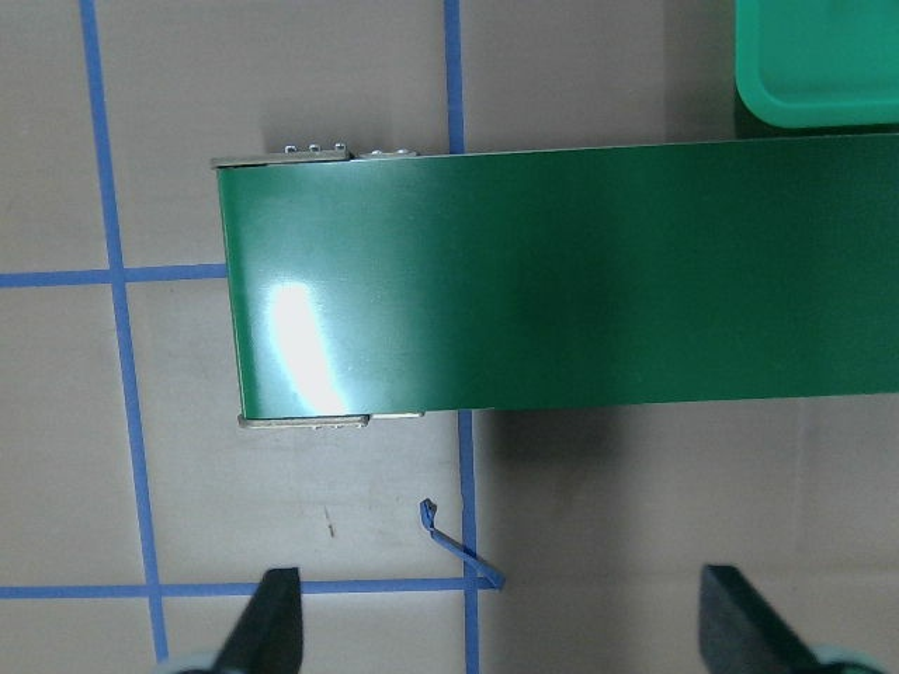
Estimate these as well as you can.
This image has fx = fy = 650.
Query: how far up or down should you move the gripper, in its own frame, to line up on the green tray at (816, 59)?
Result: Up: 21.2 cm
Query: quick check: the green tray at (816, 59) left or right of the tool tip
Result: Right
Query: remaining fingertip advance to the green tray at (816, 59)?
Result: 28.4 cm
